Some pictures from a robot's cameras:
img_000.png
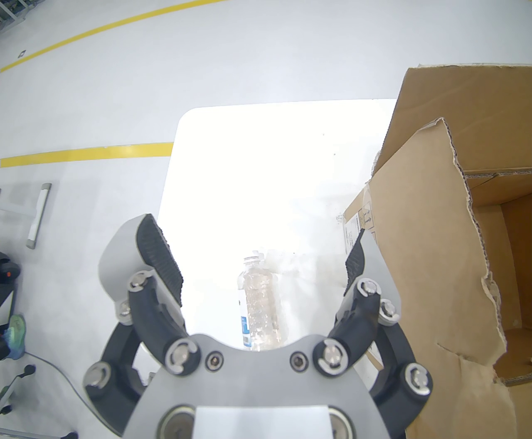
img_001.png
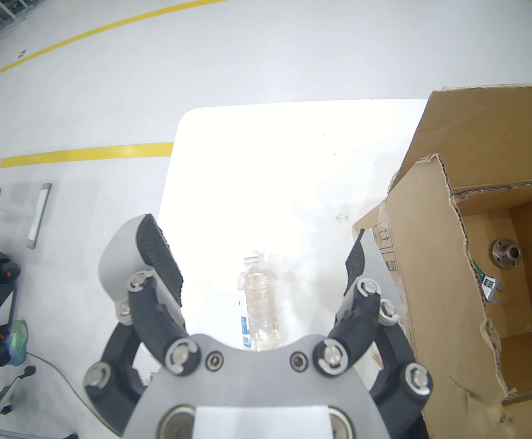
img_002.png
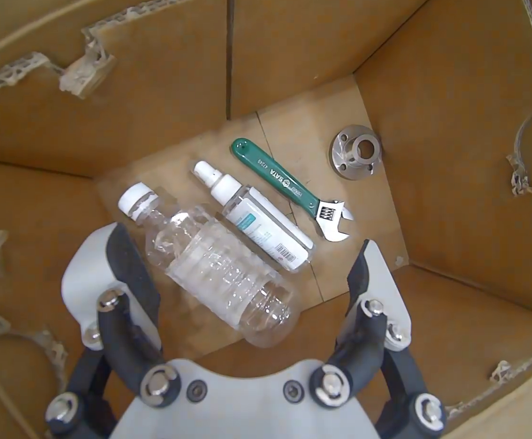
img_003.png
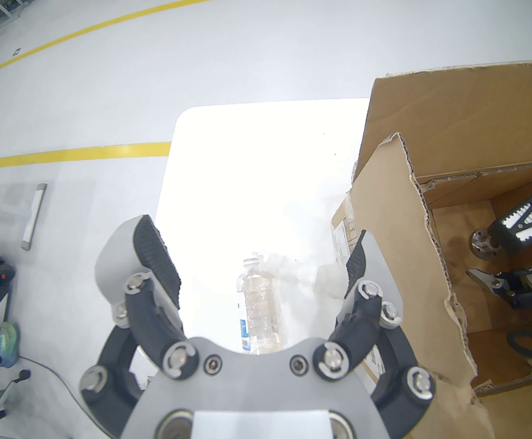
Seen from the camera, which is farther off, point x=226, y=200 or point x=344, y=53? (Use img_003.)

point x=344, y=53

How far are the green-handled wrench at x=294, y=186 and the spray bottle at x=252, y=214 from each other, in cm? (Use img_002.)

6.1 cm

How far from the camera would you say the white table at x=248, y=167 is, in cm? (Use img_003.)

45.0 cm

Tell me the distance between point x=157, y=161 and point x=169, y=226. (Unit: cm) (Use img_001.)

99.2 cm

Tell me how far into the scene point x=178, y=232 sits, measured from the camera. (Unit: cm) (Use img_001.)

44.3 cm

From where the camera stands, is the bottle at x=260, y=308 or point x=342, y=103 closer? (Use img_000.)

the bottle at x=260, y=308

